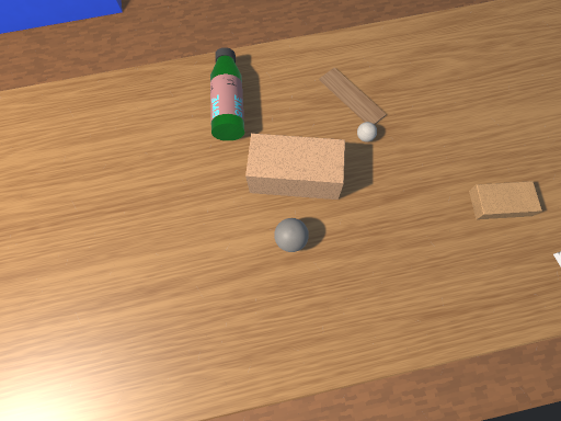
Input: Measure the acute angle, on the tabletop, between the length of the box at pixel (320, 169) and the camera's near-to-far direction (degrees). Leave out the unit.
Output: 82
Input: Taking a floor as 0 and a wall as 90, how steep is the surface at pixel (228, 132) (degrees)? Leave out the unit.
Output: 90
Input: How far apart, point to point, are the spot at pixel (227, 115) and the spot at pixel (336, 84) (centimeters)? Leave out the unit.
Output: 18
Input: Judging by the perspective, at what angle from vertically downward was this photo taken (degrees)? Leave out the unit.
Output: 20
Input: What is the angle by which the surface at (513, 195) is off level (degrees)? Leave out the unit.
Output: 0
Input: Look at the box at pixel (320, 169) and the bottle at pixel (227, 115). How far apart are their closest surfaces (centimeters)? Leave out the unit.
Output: 3
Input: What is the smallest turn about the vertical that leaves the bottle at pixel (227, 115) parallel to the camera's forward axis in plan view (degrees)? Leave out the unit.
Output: 2
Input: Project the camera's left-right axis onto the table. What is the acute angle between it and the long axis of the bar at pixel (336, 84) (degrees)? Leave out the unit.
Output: 50
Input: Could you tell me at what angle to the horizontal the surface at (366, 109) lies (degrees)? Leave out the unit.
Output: 0
